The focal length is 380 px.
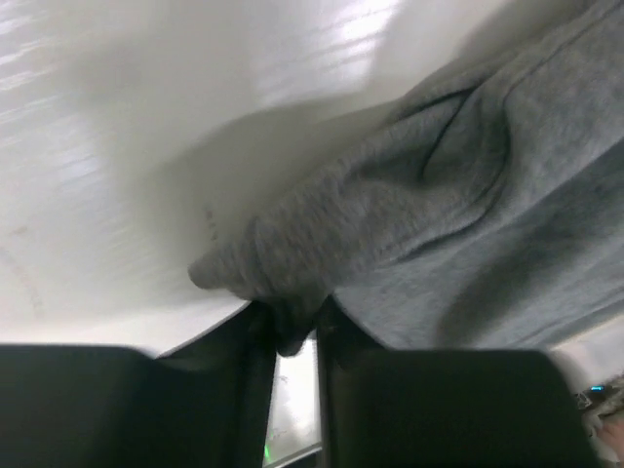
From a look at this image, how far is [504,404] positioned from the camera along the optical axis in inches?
1.22

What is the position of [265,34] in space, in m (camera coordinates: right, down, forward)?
(-0.010, -0.044, 0.083)

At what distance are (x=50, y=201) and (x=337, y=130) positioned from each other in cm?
7.6

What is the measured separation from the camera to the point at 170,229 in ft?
0.367

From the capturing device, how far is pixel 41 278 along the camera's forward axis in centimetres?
10.8

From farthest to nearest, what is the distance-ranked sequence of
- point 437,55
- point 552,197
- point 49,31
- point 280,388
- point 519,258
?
1. point 280,388
2. point 519,258
3. point 552,197
4. point 437,55
5. point 49,31

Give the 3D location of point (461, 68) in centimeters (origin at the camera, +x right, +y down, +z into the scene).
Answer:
(4.2, -4.7, 10.7)

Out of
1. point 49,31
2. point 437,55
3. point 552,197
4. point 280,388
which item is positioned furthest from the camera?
point 280,388

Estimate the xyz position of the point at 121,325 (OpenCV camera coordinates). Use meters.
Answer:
(-0.068, 0.031, 0.135)

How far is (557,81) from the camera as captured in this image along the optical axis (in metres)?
0.104

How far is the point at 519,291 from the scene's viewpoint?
193 mm

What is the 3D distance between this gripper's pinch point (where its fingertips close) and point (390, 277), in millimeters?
38

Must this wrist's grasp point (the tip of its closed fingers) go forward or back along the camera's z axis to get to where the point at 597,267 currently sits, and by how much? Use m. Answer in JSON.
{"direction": "forward", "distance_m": 0.056}

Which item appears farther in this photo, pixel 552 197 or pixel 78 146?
pixel 552 197

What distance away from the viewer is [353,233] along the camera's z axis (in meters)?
0.118

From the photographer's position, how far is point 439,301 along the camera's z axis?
7.46 inches

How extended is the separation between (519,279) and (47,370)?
20.0 cm

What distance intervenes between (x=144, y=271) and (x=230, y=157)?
0.048 meters

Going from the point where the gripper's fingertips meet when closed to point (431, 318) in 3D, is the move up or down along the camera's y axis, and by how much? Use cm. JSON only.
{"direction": "down", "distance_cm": 2.6}

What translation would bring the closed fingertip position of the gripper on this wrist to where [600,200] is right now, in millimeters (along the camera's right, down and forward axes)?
(125, -32, 7)

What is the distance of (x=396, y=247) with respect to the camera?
0.120 m

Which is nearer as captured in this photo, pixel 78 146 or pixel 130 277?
pixel 78 146

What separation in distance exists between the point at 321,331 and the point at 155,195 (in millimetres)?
56

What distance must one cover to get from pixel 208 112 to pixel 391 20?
49 mm

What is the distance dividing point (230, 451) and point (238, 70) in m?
0.080

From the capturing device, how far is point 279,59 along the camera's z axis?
8.8 centimetres
